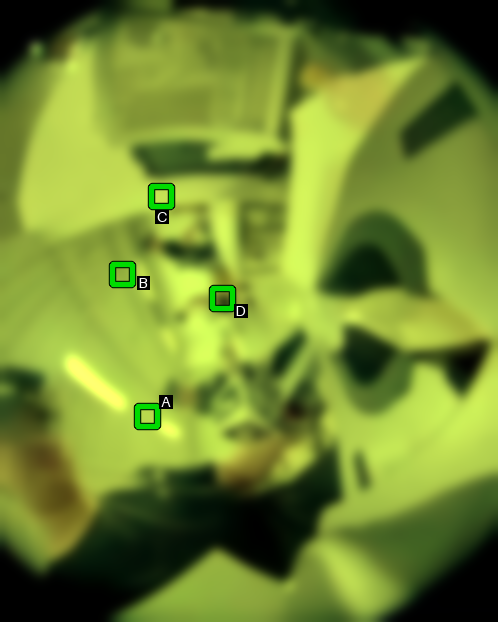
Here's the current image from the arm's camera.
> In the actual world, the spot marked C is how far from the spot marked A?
about 4.04 m
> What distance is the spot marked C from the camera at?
about 1.04 m
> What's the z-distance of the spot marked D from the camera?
about 3.42 m
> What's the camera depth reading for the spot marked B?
about 2.93 m
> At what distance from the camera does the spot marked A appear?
about 2.56 m
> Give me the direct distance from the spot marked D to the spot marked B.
about 2.58 m
